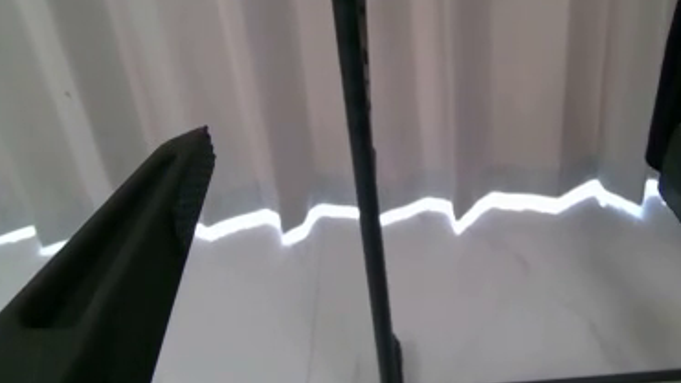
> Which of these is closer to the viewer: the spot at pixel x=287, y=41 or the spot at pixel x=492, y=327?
The spot at pixel x=492, y=327 is closer.
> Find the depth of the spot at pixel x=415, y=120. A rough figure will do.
Looks like 139 cm.
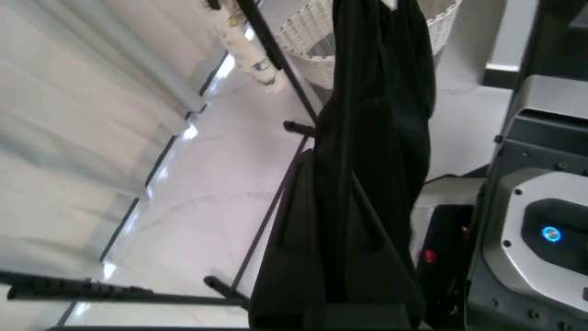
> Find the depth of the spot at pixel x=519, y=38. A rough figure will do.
Looks like 90 cm.
